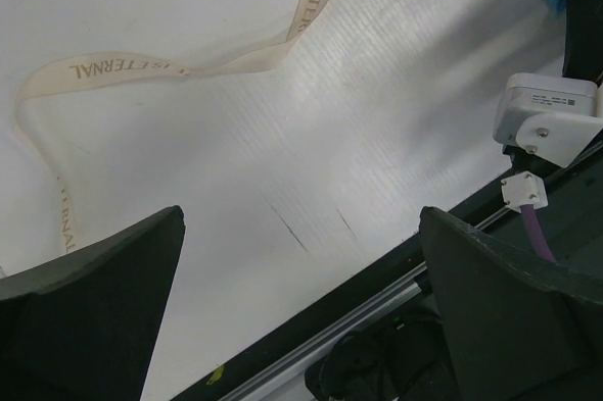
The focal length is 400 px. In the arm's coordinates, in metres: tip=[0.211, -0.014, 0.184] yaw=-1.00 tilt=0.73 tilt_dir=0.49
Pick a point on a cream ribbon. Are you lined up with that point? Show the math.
Cream ribbon: pixel (83, 72)
Spot straight below the gripper: (286, 158)
Gap right in the image ≈ -0.150 m
Gap up in the image ≈ 0.066 m
Image right, in the arm's axes = (cos(yaw), sin(yaw)) = (cos(-1.00), sin(-1.00)) = (0.540, -0.841)
Image up, in the arm's axes = (-sin(yaw), cos(yaw)) = (0.841, 0.540)
Move = gap right * image right + gap up * image up = -0.150 * (0.540, -0.841) + 0.066 * (0.841, 0.540) = (-0.025, 0.162) m
Target = tip + move = (0.211, -0.014) + (-0.025, 0.162) = (0.186, 0.148) m
Length of the move = sqrt((-0.025)^2 + 0.162^2) = 0.164 m
Lined up (within 0.02 m)? 0.164 >= 0.02, so no
